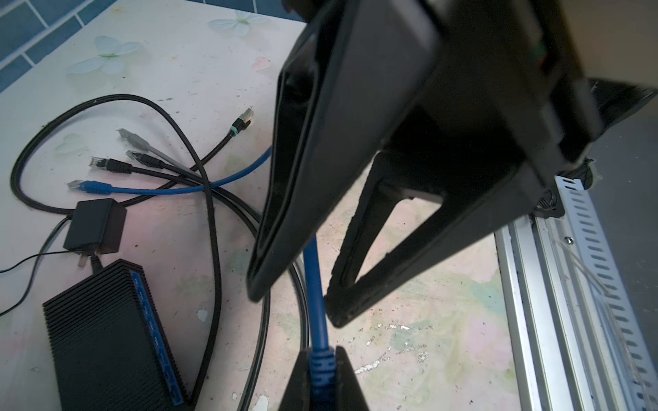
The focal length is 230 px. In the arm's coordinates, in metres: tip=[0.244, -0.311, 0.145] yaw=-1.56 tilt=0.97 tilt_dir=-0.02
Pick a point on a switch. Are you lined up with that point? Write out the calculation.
Switch: at (107, 337)
Where the gripper would land, going straight down: (317, 358)
Offset right in the picture ≈ -0.164 m
Offset up in the picture ≈ 0.016 m
Picture right, in the arm's axes = (cos(yaw), sin(yaw)) = (cos(-1.56), sin(-1.56)) = (0.011, -1.000)
Picture up, in the arm's axes = (-sin(yaw), cos(yaw)) = (1.000, 0.011)
Move = offset right × picture right + offset up × picture up = -0.164 × (0.011, -1.000) + 0.016 × (1.000, 0.011) = (0.014, 0.164) m
Goal = tip + move = (0.244, -0.311) + (0.014, 0.164) = (0.258, -0.147) m
Distance to move = √(0.014² + 0.164²) = 0.165 m
Lined up (within 0.02 m)? 0.165 ≥ 0.02, so no
